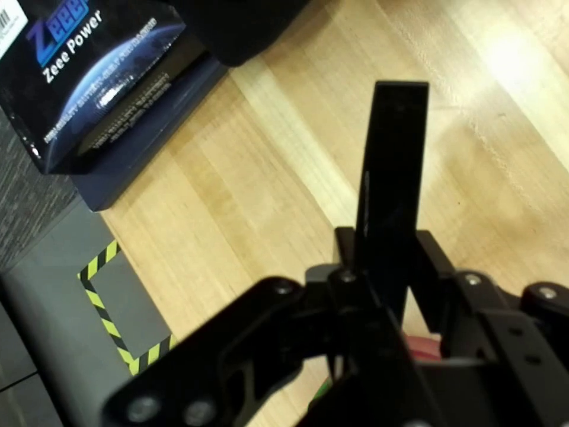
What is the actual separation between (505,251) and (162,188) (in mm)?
261

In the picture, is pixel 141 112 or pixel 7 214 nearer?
pixel 141 112

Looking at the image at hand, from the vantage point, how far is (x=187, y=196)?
0.353 m

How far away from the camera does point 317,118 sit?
0.967 ft

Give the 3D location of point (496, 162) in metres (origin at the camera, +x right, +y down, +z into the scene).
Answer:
(0.125, -0.030, 0.249)

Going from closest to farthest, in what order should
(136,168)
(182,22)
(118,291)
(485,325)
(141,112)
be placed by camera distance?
1. (485,325)
2. (182,22)
3. (141,112)
4. (136,168)
5. (118,291)

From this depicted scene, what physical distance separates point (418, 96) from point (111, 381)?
85.42 inches

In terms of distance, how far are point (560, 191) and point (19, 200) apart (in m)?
2.365

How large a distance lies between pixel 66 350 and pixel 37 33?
2.126m

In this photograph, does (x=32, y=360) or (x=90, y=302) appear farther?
(x=32, y=360)

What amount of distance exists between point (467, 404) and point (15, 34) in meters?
0.377

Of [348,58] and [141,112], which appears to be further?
[141,112]

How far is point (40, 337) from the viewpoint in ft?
7.197

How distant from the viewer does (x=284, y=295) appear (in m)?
0.115

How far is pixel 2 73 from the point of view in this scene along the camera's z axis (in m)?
0.341

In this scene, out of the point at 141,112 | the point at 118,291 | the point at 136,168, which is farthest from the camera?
the point at 118,291

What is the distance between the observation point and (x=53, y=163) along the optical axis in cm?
33.1

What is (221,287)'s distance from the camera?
350 mm

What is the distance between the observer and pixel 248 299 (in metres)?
0.113

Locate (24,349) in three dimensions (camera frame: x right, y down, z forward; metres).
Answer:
(-1.262, 0.659, 2.190)

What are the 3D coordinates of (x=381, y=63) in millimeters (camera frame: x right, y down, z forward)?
(61, -95, 271)

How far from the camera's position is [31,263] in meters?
2.157

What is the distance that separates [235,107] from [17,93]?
0.538ft
